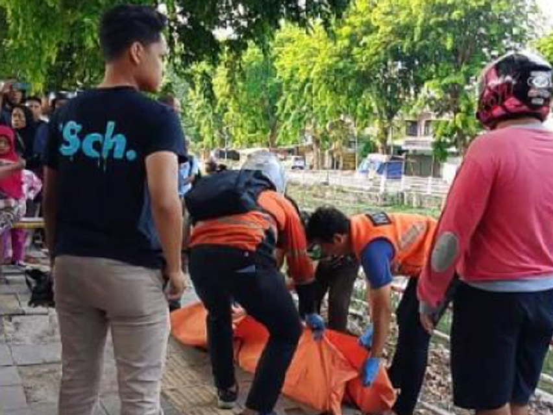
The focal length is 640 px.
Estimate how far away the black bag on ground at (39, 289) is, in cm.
423.8
